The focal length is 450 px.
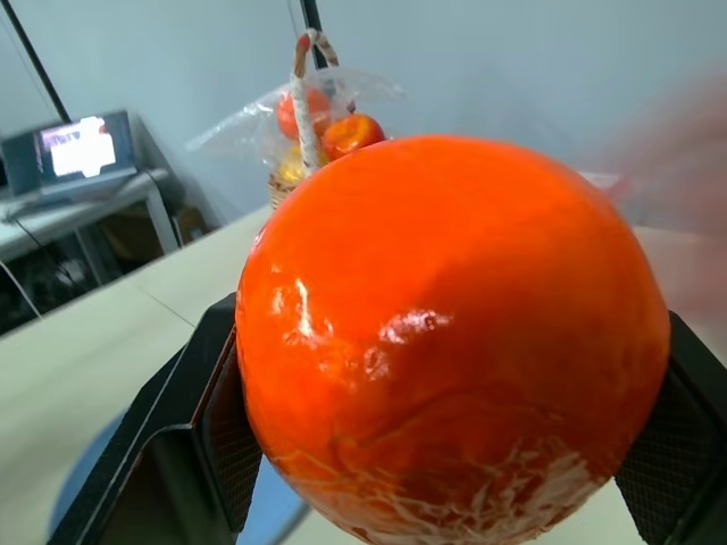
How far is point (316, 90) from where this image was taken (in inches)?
20.76

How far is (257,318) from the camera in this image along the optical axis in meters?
0.061

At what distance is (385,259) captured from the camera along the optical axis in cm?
5.5

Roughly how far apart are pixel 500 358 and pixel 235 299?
1.72 inches

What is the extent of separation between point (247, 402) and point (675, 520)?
2.47 inches

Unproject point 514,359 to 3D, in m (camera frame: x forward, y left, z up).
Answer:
(0.053, -0.019, -0.010)

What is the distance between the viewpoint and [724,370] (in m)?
0.061

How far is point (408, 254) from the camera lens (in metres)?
0.055

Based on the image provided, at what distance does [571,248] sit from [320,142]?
1.603ft

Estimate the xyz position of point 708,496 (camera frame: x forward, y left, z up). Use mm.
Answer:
(58, -46, -30)

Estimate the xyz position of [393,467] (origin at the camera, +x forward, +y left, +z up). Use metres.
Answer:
(0.056, -0.005, -0.025)

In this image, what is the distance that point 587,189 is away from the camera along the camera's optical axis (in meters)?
0.062

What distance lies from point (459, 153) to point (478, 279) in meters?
0.020

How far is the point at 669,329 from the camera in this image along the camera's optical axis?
6.5 cm

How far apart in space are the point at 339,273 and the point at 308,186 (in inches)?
0.69

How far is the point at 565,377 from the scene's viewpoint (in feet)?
0.178

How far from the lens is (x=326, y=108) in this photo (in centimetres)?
53.8

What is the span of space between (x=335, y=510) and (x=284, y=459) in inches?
0.44
